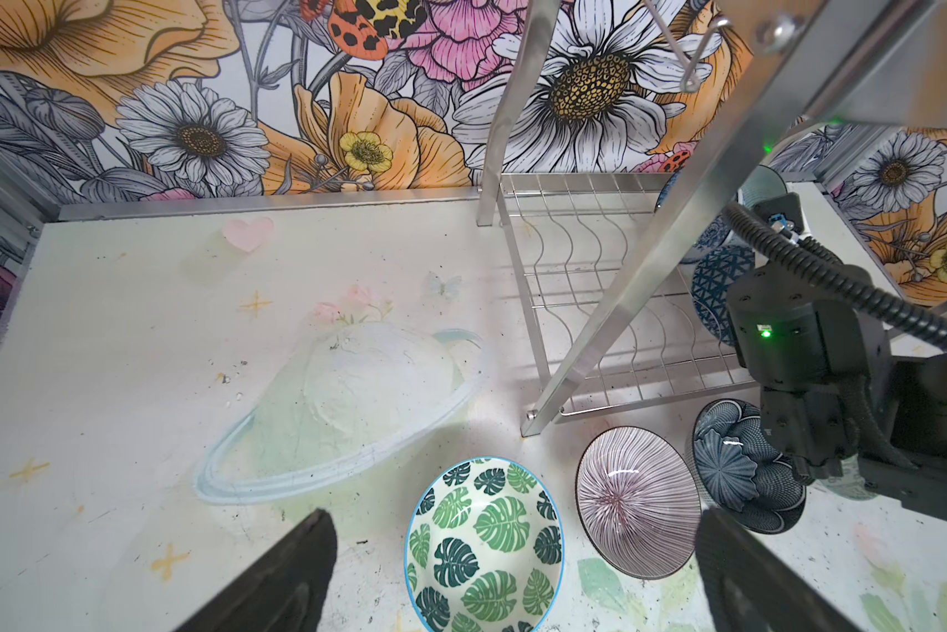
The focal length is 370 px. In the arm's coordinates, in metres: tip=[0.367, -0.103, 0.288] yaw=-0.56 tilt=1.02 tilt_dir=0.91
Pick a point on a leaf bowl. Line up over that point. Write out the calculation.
Leaf bowl: at (484, 554)
Where the gripper would land: (463, 556)
Error right in the image: about 0.018 m
Error up in the image: about 0.002 m
Image right, in the arm's axes = (cos(yaw), sin(yaw)) = (cos(-0.56), sin(-0.56)) = (0.847, -0.531)
Image up, in the arm's axes = (-sin(yaw), cos(yaw)) = (0.531, 0.847)
Move = error right * image right + error up * image up = 0.018 * (0.847, -0.531) + 0.002 * (0.531, 0.847) = (0.016, -0.008) m
Target = tip + move = (0.367, -0.103) + (0.016, -0.008) = (0.383, -0.111) m
Length of the move = sqrt(0.016^2 + (-0.008)^2) = 0.018 m
Lined up to begin with (within 0.02 m)? 0.018 < 0.02, so yes
